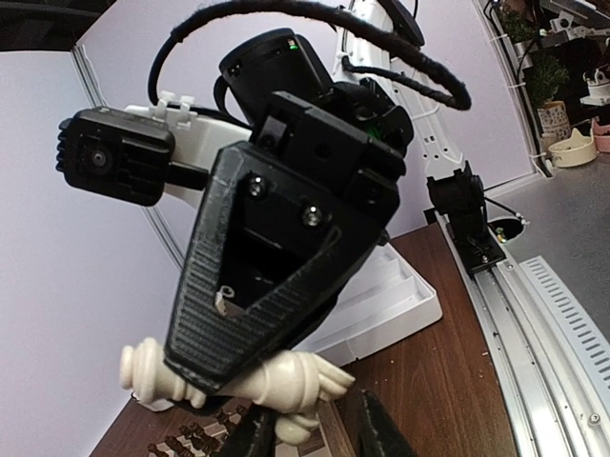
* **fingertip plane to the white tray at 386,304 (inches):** 13
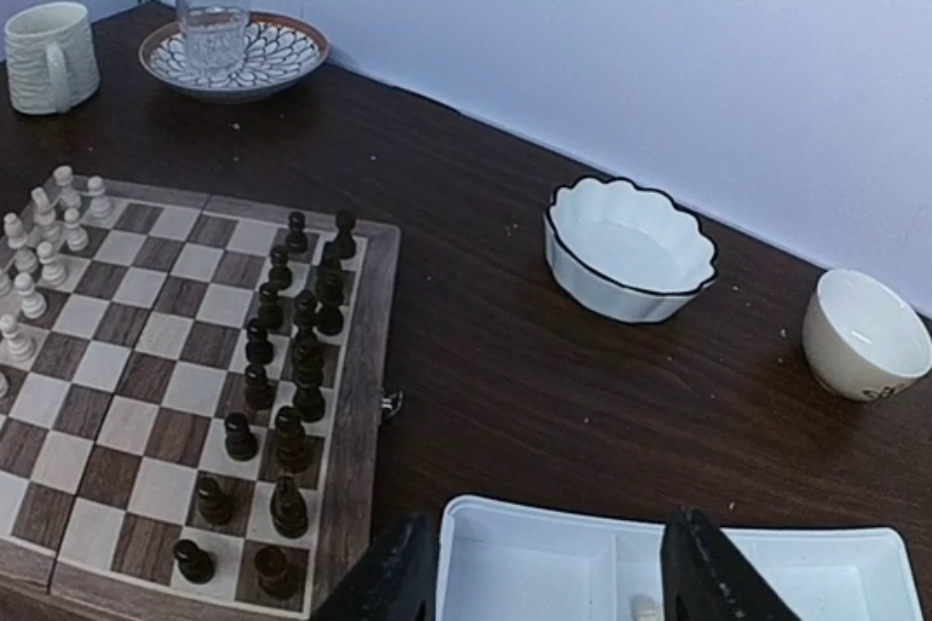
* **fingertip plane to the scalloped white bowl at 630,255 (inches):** 15
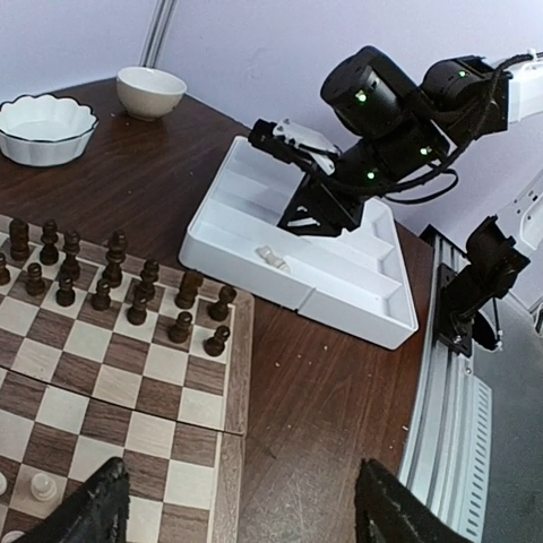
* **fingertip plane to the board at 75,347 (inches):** 6
